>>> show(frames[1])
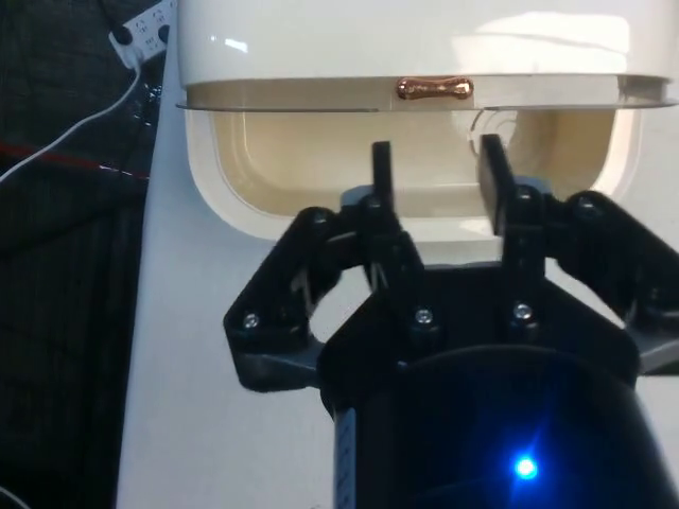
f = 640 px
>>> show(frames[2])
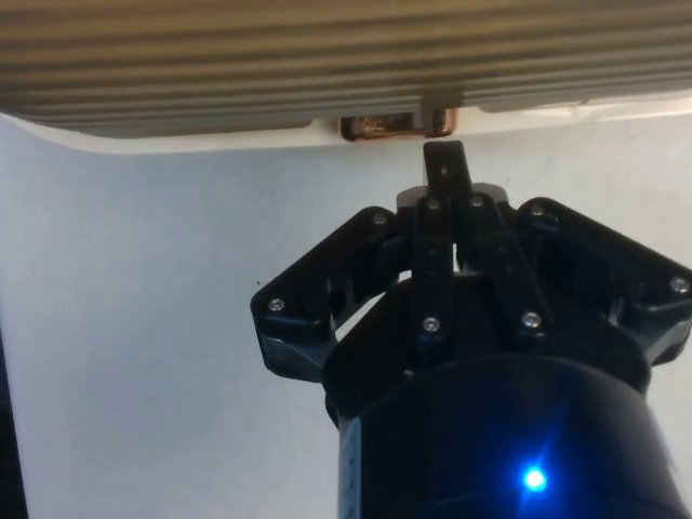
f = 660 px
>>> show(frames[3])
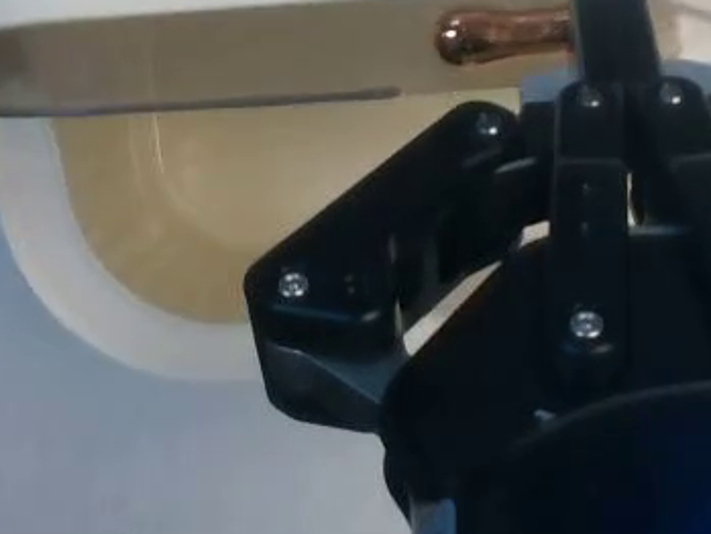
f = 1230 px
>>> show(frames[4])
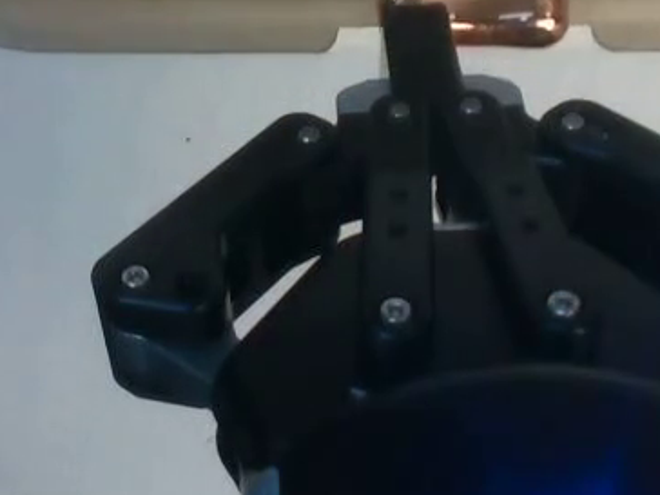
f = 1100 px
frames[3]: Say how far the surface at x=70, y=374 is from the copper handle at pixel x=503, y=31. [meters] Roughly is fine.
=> 0.37 metres
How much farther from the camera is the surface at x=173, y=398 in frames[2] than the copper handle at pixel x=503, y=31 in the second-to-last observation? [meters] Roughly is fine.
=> 0.21 metres
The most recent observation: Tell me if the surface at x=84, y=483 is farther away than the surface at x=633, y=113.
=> yes
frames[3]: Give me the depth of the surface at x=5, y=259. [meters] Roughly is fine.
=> 0.58 metres
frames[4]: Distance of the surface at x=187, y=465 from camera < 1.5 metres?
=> yes
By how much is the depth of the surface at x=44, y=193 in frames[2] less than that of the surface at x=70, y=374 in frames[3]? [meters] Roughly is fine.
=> 0.17 metres
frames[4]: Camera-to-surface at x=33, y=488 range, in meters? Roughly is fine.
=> 0.73 metres
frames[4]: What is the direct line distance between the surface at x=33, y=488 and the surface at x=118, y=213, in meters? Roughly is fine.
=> 0.24 metres
